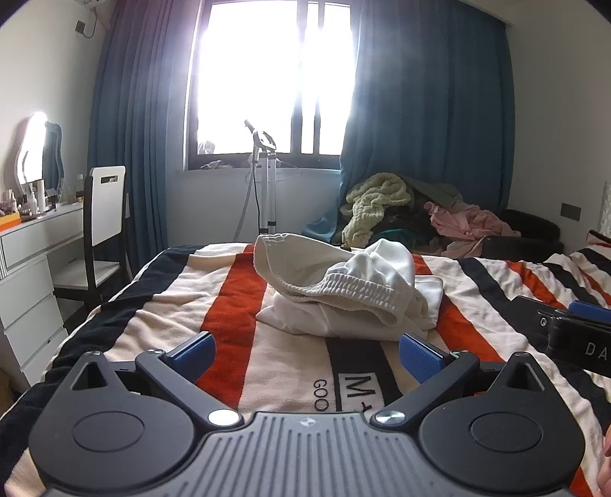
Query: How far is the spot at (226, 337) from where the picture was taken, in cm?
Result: 41.8 cm
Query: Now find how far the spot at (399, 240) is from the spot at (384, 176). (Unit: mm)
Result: 478 mm
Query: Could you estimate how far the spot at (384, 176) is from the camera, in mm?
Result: 1654 mm
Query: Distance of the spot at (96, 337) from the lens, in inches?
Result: 13.0 in
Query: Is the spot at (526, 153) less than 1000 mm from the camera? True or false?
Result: False
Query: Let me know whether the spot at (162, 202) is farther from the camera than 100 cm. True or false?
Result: True
